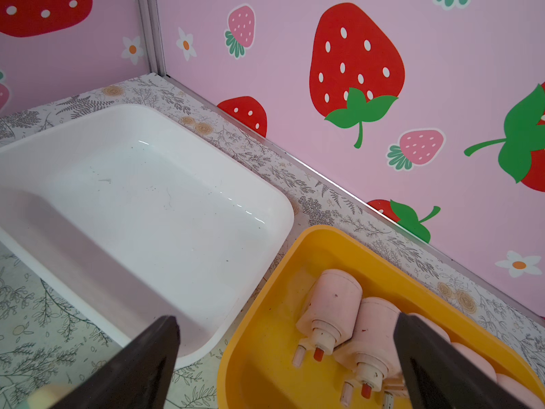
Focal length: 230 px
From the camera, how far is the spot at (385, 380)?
0.271 meters

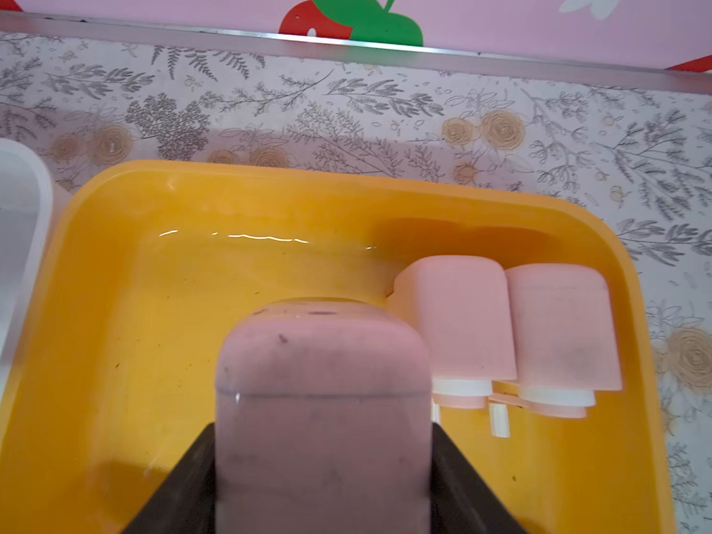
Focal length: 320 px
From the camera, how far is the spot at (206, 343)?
0.237 meters

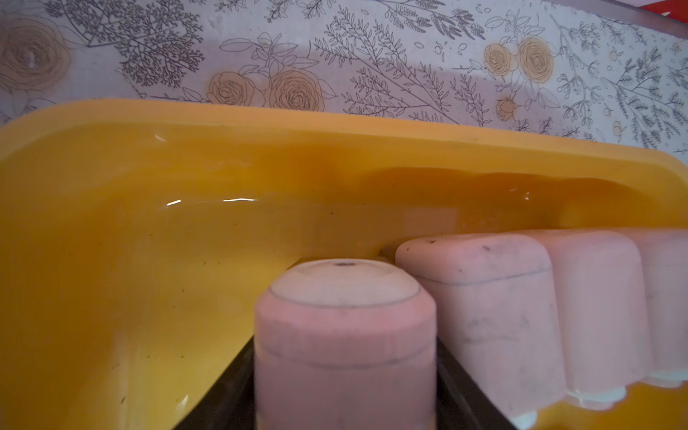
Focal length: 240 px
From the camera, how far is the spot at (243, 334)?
0.148 meters

